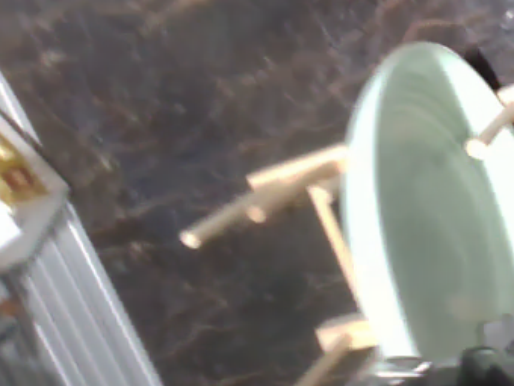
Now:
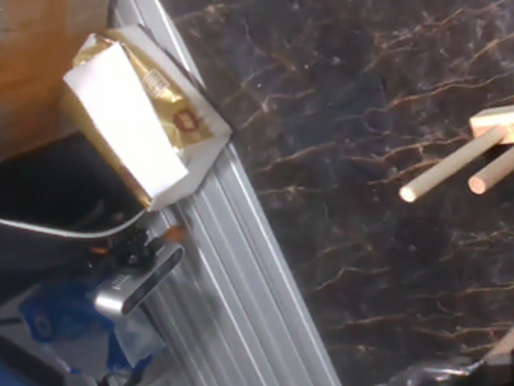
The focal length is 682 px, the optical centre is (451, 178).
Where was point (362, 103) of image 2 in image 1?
[208, 152]
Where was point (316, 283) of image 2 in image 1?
[168, 348]
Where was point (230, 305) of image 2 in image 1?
[72, 382]
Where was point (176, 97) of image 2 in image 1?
[7, 154]
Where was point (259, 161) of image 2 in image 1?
[100, 220]
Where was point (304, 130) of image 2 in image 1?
[149, 184]
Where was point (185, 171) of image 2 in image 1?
[17, 232]
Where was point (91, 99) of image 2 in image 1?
out of view
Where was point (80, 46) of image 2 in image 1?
out of view
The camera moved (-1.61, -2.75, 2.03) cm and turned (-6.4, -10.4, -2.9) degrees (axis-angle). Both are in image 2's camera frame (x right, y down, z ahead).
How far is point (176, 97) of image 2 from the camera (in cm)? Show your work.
Match in image 1: (7, 154)
Lens distortion: small
Without the rotation = (7, 154) rotated by (6.4, 10.4, 2.9) degrees = (166, 65)
Parallax in y = 65 - 97 = -32 px
Pixels from centre = 65 - 178 = -113 px
Depth = (focal length · move down - pixels from centre · move ahead) / parallax = (682 · (-2.75) - (-113) · 2.03) / (-32) = (-1875.5 - (-229.39)) / (-32) = -1646.11 / (-32) = 51.4 cm
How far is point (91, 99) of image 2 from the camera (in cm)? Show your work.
Match in image 1: out of view, so can't triangulate
Depth by eye ≈ 52.2 cm
